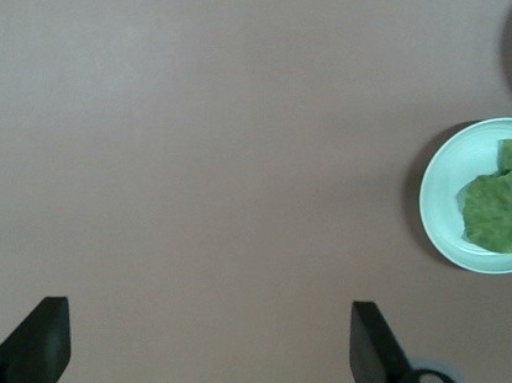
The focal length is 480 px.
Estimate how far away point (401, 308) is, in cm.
63.8
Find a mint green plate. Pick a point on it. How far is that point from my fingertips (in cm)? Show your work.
Where the fingertips would meet: pixel (210, 324), depth ≈ 16.4 cm
Mint green plate: pixel (468, 154), depth ≈ 60.0 cm
Ahead = object depth - fingertip depth = 60.0 - 16.4 = 43.6 cm
Right of the fingertips ≈ 29.7 cm
Down from the fingertips ≈ -5.0 cm
Distance = √(ahead² + right² + down²) = √(43.6² + 29.7² + (-5.0)²) = 53.0 cm
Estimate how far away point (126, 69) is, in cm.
60.5
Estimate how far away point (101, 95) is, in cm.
61.1
